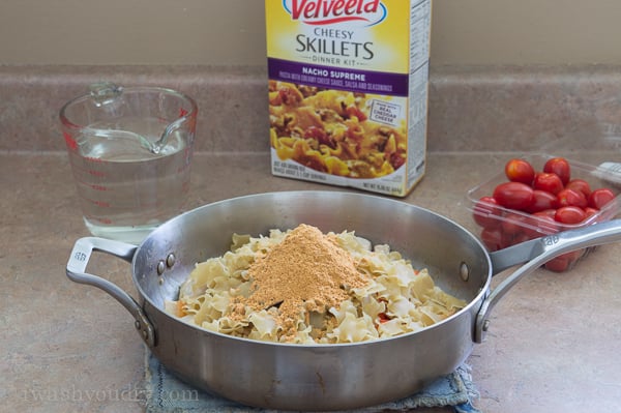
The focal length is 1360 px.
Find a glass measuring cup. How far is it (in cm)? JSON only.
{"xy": [129, 157], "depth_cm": 126.9}
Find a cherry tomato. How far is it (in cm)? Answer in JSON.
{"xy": [513, 196], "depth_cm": 125.8}
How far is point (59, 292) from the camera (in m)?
1.195
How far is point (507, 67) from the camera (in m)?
1.420
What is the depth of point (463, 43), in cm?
141.3
